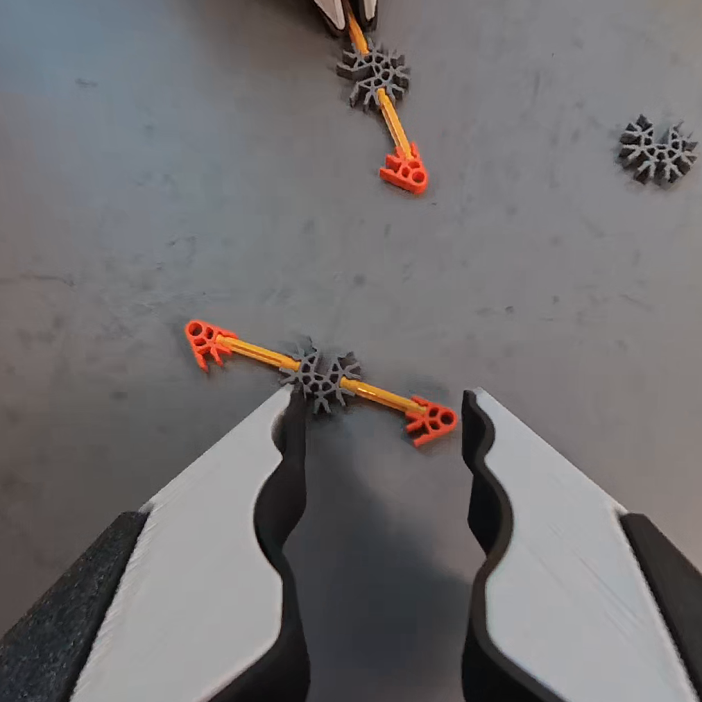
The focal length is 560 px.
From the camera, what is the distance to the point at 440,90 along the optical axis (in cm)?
19.2

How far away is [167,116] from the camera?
7.65 inches

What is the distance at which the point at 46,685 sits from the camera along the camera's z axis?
0.063 meters

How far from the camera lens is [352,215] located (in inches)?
7.09

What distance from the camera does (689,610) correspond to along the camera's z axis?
0.068m

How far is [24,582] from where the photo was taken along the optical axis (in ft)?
0.491

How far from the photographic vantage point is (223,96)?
0.641 feet

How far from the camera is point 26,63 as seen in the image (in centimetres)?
20.3
